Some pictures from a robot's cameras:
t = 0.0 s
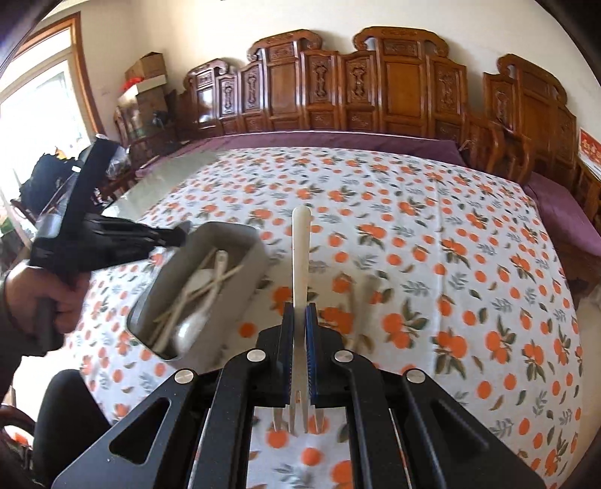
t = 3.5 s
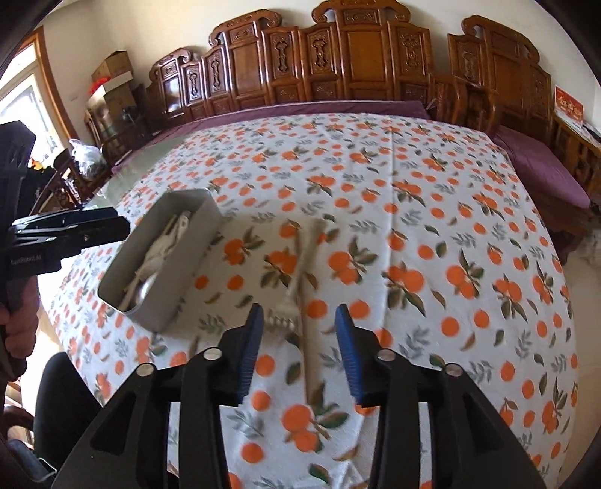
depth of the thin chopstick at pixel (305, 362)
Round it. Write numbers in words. Nineteen centimetres.
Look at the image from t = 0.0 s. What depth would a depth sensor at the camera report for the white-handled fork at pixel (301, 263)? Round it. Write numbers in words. Thirteen centimetres.
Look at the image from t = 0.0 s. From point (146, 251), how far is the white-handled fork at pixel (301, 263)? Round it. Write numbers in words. Thirteen centimetres.
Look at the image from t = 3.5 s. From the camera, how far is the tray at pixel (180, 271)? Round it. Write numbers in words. Twenty-five centimetres.
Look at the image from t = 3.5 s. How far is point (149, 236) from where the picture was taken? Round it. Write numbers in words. Thirty-two centimetres.
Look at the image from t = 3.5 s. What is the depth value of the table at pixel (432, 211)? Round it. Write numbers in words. Twenty-eight centimetres.
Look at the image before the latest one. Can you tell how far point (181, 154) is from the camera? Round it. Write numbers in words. One hundred thirty-three centimetres.
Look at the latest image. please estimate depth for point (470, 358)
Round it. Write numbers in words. Sixteen centimetres.
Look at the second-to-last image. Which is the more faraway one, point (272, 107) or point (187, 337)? Point (272, 107).
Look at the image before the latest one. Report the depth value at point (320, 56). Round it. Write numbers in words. Ninety-four centimetres.
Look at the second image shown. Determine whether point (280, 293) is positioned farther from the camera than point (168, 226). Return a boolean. False
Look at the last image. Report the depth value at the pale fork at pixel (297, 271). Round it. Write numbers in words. Twenty-six centimetres.
